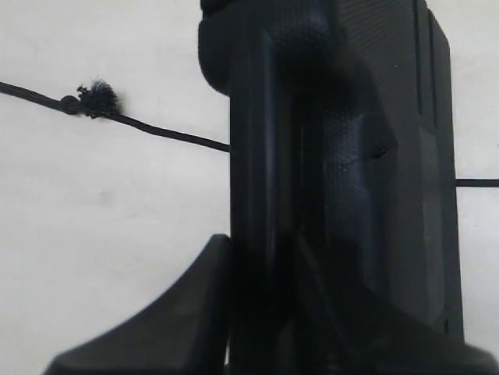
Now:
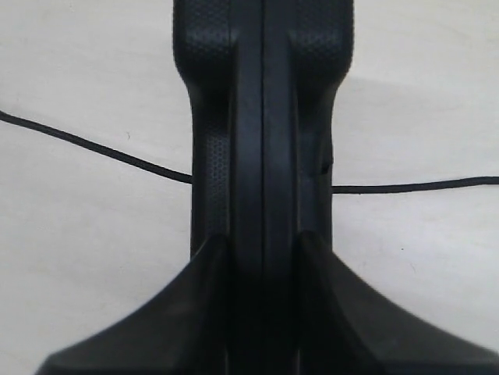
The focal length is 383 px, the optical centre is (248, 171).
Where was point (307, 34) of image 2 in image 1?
moved
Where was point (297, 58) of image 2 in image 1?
moved
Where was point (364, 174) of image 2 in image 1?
out of view
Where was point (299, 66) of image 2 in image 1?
moved
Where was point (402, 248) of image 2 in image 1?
out of view
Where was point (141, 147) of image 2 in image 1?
hidden
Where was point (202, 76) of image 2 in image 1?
moved
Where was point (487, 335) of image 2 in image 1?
out of view
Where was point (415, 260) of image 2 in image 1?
out of view
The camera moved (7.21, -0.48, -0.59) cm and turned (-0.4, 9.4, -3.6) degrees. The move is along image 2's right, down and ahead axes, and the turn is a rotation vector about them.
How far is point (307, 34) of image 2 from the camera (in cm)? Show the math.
Match in image 1: it moved, so can't triangulate
Estimated depth ~ 11.8 cm
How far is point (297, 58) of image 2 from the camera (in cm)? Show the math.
Match in image 1: it moved, so can't triangulate
Estimated depth ~ 11.9 cm
